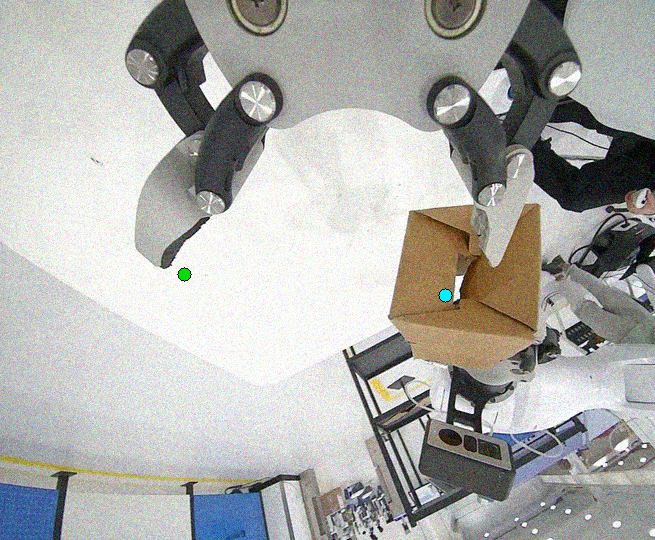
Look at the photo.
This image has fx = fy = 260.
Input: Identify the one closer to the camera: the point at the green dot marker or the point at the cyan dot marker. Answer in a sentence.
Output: In this photo, of the point at the green dot marker and the point at the cyan dot marker, the one closer to the camera is the point at the cyan dot marker.
